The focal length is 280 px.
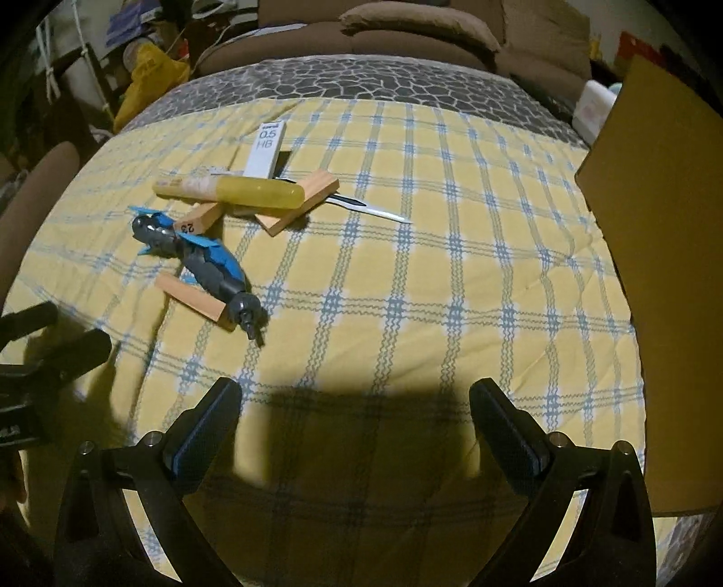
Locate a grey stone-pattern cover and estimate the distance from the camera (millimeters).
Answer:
(361, 86), 266 millimeters

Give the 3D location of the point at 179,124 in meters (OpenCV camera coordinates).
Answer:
(-0.222, -0.223, 0.247)

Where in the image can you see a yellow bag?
(149, 81)

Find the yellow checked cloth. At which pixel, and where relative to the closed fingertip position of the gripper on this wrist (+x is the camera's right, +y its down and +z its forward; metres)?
[406,294], offset (0.024, -0.039, 0.001)

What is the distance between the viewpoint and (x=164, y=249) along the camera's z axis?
0.133 m

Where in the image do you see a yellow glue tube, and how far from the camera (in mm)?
(230, 192), 140 mm

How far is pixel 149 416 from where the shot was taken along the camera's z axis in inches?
3.88

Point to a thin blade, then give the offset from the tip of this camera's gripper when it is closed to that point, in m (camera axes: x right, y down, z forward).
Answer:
[373,211], offset (0.010, -0.088, 0.028)

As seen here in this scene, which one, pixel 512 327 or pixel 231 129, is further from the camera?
pixel 231 129

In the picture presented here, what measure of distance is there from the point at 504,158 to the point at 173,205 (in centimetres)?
26.8

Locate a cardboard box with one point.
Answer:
[664, 270]

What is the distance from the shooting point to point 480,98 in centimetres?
26.9

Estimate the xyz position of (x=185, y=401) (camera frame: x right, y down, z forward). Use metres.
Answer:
(-0.078, 0.046, 0.104)

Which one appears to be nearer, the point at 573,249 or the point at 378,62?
the point at 573,249

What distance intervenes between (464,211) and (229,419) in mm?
168

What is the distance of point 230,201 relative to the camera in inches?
5.65

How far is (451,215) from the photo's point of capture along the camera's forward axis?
0.156 m

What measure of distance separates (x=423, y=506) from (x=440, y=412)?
0.041 meters

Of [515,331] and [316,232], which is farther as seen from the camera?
[316,232]

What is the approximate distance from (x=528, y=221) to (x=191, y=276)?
8.36 inches

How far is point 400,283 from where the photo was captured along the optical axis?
0.438ft

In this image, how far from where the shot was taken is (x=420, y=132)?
0.205 m

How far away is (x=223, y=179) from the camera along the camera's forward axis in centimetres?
14.3
